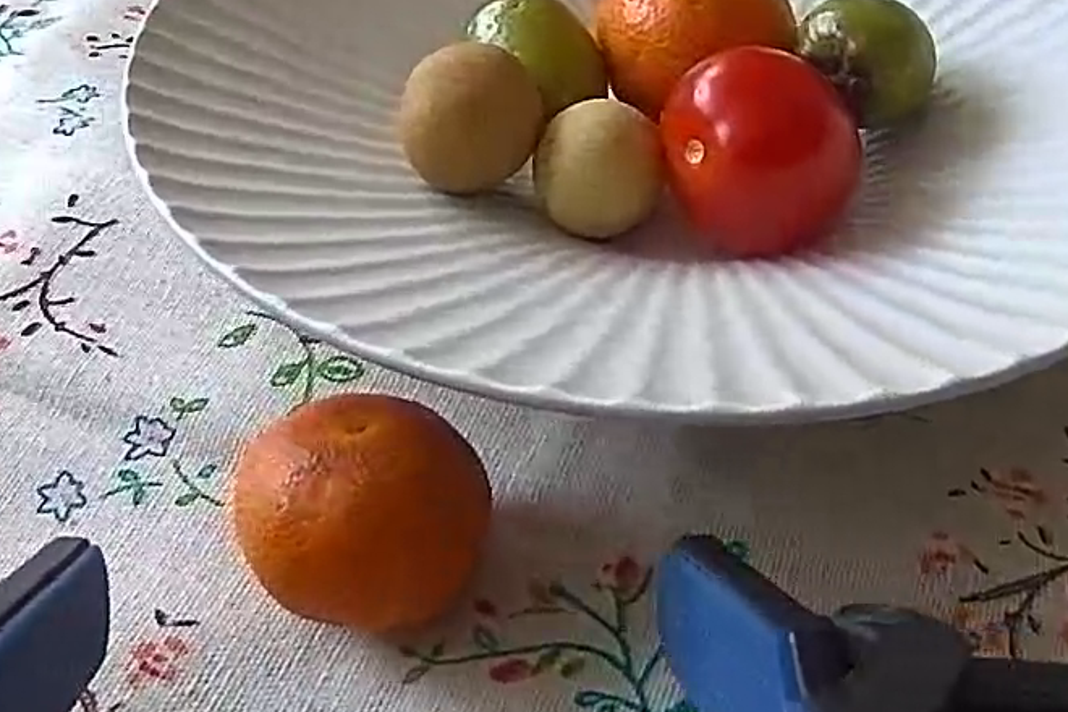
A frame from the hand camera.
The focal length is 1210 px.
Suppose a robot drags the red tomato @ x=759, y=133 a little to the right. Relative to the image, is that toward the centre or away from the centre?
(A) away from the centre
(B) toward the centre
(A)
Would denying that the orange @ x=364, y=505 is to the left of the green fruit @ x=868, y=44 be a mistake?
(A) yes
(B) no
(A)
Which way would a fan aimed from the green fruit @ x=868, y=44 at the orange @ x=364, y=505 push the air, right or left as seen by the camera?
(A) right
(B) left
(B)
If the red tomato @ x=759, y=133 were slid sideways to the farther side edge of the photo, which edge would it reach, left or right?
(A) right
(B) left
(B)
Once the picture is rotated 180 degrees, which would have the larger top-origin y pixel value, the orange @ x=364, y=505 or the green fruit @ x=868, y=44?
(A) the green fruit
(B) the orange
(A)
